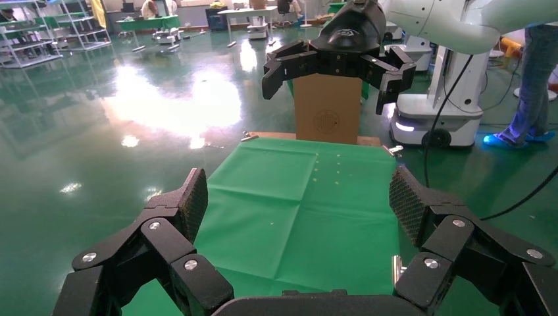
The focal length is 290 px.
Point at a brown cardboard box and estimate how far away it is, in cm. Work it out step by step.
Pixel: (326, 93)
Edge pixels: (295, 106), (359, 110)
Size in the image = √((359 − 295)² + (110 − 106)²) = 64 px
True size ≈ 39.0 cm
Depth = focal length × true size ÷ size in the image = 290 × 39.0 ÷ 64 = 176.7 cm
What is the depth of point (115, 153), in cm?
250.1
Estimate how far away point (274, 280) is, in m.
0.63
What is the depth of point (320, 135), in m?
1.86
